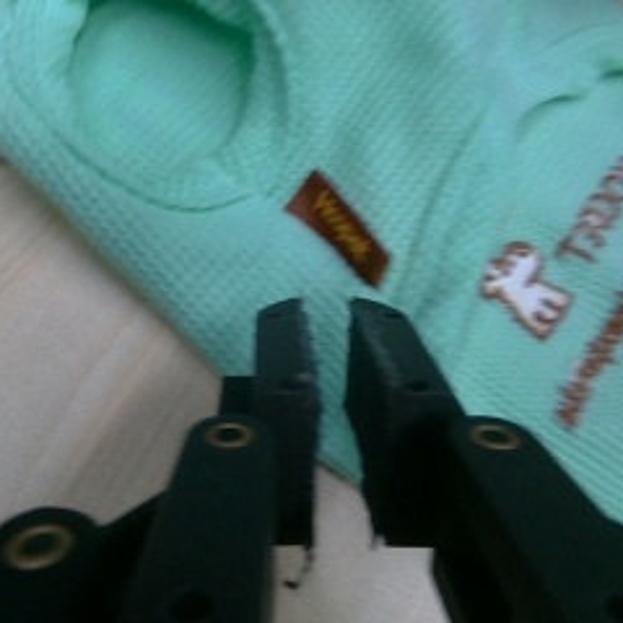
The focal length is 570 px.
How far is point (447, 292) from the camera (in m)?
0.11
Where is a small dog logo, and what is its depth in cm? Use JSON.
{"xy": [538, 305], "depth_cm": 12.7}
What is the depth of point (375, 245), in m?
0.11
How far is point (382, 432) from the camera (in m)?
0.07
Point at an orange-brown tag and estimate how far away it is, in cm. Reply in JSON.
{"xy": [317, 203], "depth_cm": 11.5}
